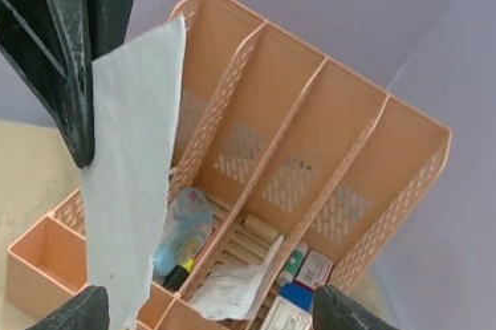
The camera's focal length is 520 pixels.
What is the remaining forward travel for the fingers to reach the filter near <133, 167> in cm? Answer: 4 cm.
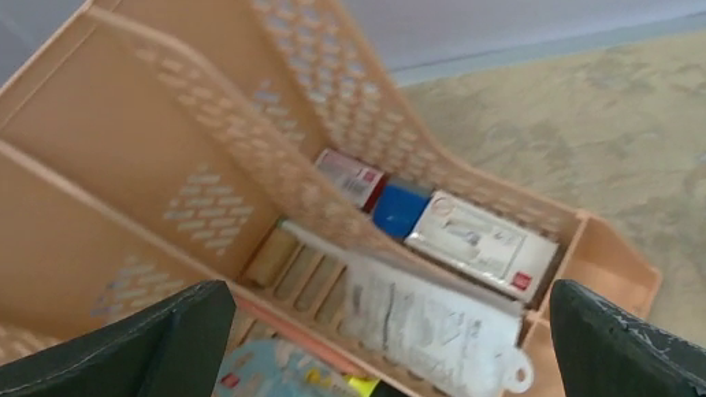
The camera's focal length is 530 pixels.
What is the remaining forward travel for the fingers to reach the orange organizer near <134, 115> in cm? Answer: 18 cm.
